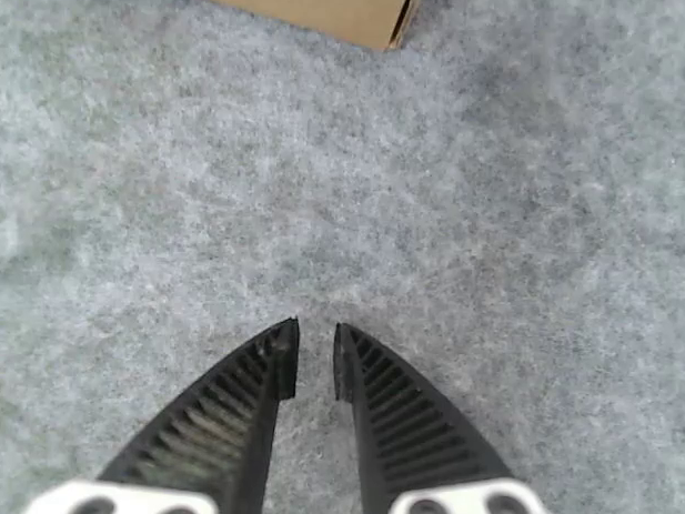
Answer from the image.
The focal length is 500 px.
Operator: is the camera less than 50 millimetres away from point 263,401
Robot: no
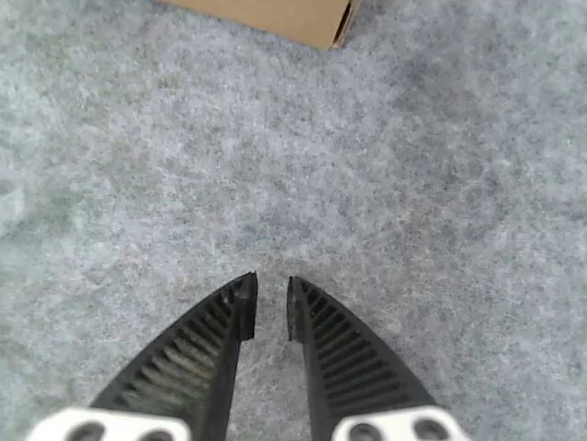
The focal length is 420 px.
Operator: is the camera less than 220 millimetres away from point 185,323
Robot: yes
